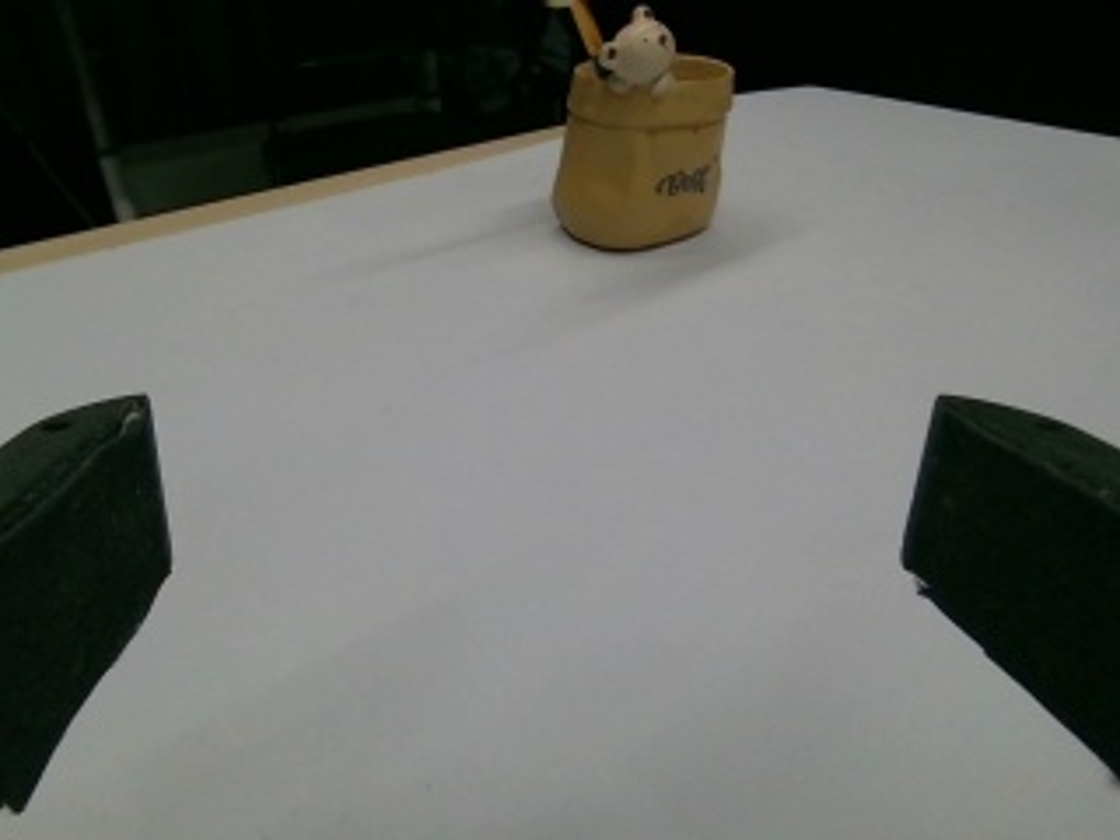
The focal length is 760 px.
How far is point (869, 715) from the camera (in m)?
0.163
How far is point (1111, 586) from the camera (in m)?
0.068
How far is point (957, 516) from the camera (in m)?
0.084
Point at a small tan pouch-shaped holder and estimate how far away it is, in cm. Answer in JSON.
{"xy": [635, 197], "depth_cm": 35.8}
